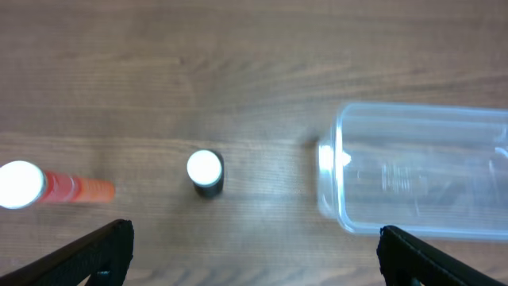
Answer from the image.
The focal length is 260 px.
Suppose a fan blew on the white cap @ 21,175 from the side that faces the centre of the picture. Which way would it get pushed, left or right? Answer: left
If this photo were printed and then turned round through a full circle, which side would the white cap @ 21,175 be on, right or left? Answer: left
